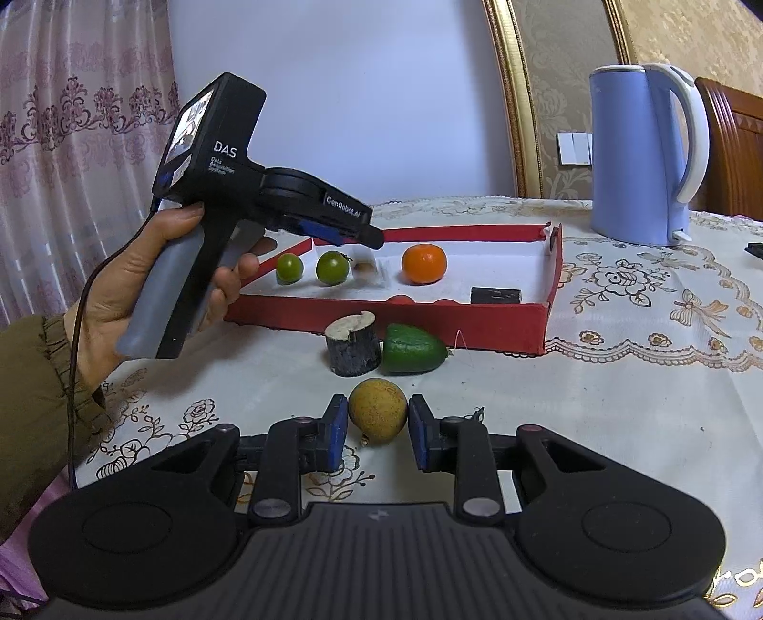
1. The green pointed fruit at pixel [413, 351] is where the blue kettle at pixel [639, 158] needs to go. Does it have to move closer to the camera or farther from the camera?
closer
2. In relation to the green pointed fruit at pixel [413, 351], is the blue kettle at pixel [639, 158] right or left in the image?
right
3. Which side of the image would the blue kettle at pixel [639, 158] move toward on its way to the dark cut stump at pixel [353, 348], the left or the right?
left
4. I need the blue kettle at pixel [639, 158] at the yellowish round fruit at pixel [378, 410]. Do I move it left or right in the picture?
left
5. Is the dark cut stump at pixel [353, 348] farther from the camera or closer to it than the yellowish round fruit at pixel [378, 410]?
farther
